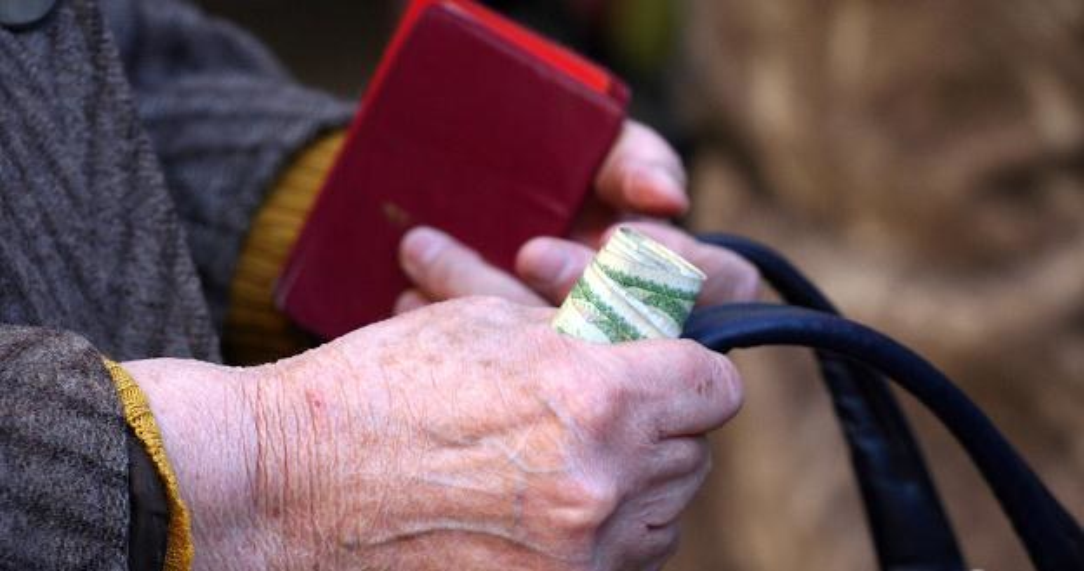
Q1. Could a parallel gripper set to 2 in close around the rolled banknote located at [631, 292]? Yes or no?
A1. yes

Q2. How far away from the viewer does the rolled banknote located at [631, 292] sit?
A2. 21.4 in or so.

